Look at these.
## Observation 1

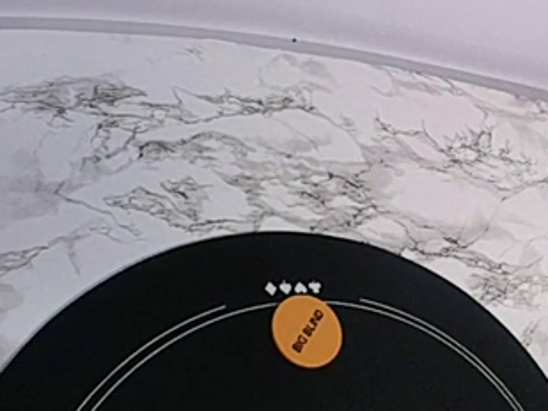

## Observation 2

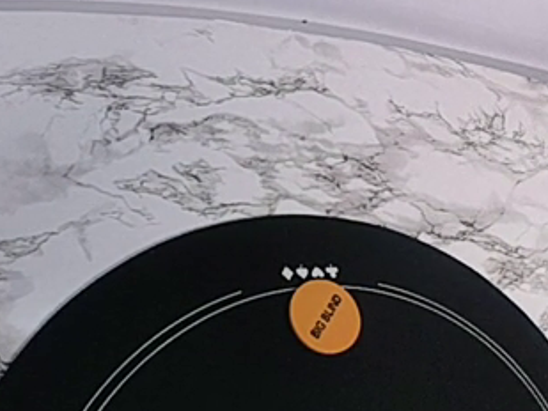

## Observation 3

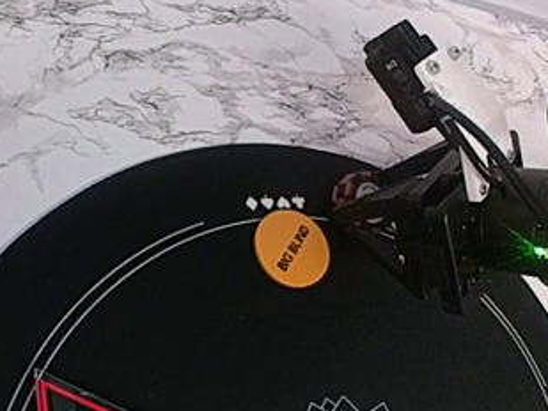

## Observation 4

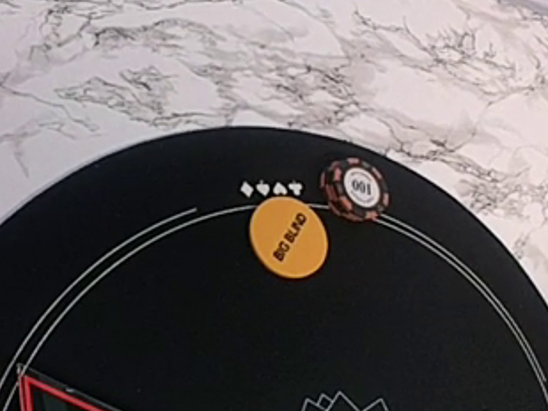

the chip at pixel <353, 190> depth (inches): 14.2
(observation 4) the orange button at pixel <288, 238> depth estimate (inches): 13.3
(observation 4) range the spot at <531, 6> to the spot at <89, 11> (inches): 21.0
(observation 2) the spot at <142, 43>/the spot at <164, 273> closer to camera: spot at <164, 273>
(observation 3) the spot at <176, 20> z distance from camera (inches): 15.9
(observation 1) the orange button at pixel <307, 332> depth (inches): 14.8
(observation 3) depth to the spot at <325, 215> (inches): 14.9
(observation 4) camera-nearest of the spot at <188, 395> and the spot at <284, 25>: spot at <188, 395>
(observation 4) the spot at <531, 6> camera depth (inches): 25.7
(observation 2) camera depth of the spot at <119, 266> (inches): 13.2
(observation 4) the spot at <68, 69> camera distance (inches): 12.8
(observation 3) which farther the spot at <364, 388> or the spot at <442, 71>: spot at <364, 388>
